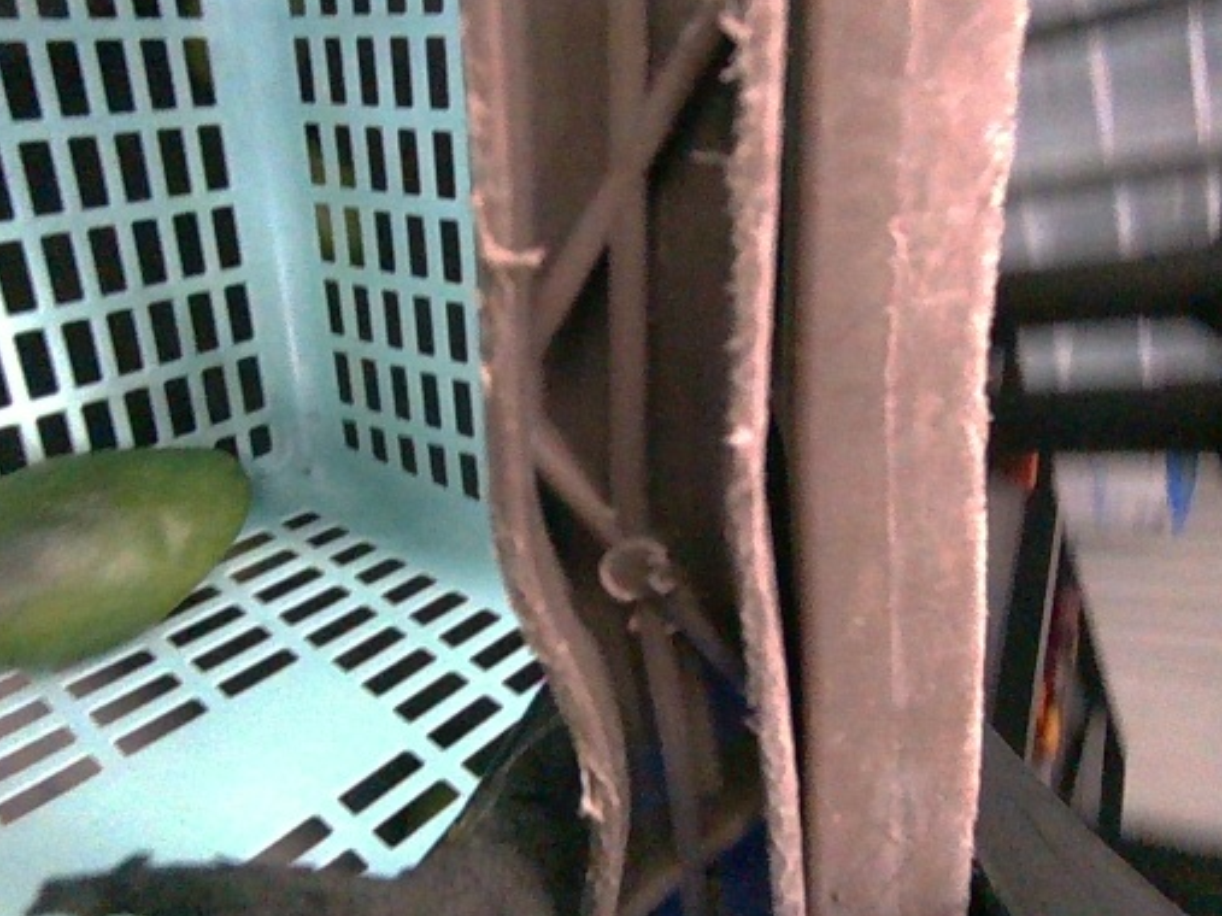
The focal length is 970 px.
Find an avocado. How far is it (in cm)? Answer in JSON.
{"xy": [75, 553], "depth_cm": 27.4}
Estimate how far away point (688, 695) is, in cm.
7.5
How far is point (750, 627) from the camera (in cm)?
7.1
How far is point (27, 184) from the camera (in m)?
0.28
